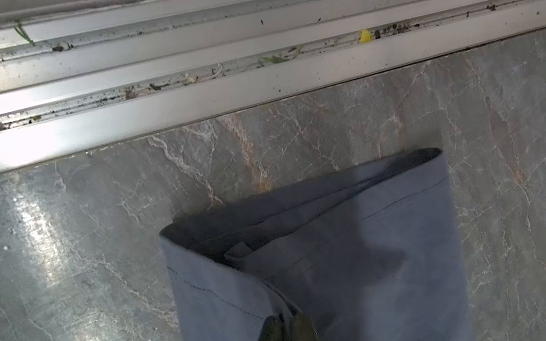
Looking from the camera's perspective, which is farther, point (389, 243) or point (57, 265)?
point (389, 243)

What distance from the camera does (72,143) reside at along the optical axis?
168 mm

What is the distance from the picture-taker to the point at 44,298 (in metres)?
0.17

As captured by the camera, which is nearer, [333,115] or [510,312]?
[333,115]

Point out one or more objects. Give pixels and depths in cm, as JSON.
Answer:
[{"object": "silver rail", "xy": [186, 68], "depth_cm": 17.9}]

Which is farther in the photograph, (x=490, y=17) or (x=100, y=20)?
(x=490, y=17)

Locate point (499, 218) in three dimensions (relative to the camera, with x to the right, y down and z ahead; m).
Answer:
(0.187, 0.037, 0.233)

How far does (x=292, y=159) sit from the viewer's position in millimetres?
192

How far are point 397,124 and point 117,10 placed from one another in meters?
0.19

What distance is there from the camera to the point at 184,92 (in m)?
0.18

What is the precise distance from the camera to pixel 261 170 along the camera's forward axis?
0.617ft

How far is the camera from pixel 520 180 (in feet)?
0.77

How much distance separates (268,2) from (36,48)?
138 millimetres

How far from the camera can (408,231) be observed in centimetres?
20.5

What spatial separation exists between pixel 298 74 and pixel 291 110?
2.4 cm

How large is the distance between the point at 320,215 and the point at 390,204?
0.05 m

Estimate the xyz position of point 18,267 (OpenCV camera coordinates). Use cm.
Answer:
(-13.5, 4.9, 16.5)

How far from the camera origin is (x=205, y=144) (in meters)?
0.18
